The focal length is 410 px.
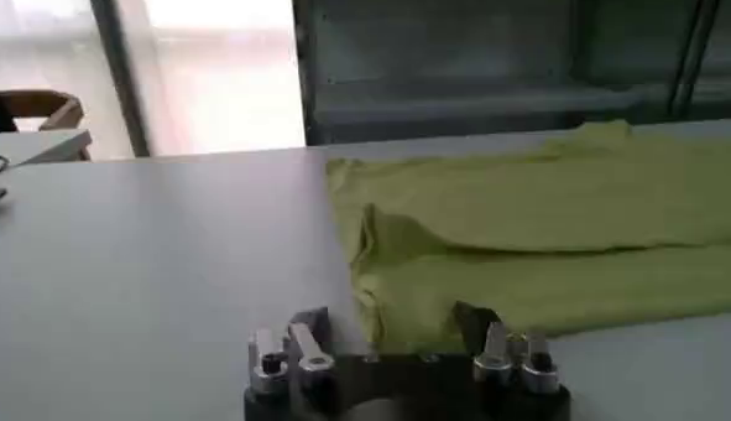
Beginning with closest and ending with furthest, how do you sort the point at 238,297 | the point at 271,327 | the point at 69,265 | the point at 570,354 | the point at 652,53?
1. the point at 570,354
2. the point at 271,327
3. the point at 238,297
4. the point at 69,265
5. the point at 652,53

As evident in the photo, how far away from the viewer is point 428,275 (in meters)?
0.258

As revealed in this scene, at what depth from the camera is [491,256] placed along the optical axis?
0.277 meters

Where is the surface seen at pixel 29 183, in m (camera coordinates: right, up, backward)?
(-0.372, 0.029, -0.452)

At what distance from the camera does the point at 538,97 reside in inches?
44.71

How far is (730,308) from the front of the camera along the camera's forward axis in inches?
8.60

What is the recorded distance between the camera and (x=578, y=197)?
0.362 metres

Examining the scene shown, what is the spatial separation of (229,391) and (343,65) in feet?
4.254

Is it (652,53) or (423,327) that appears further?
(652,53)

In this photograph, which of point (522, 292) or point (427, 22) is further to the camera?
point (427, 22)

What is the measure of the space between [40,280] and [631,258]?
0.399 meters

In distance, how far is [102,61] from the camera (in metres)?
1.501

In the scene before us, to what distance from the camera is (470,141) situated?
0.538m

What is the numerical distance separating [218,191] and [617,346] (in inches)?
14.00

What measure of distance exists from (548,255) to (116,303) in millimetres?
280

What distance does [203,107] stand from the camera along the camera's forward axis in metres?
1.574

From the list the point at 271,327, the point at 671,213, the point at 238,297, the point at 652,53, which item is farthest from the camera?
the point at 652,53

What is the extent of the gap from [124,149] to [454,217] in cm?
168.2

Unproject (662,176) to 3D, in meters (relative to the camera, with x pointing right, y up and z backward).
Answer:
(0.294, 0.034, -0.400)

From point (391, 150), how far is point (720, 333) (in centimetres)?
37.3

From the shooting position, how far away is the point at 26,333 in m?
0.227

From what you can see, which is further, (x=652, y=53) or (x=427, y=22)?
(x=427, y=22)

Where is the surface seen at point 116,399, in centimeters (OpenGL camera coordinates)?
(-11.3, -8.6, -18.4)
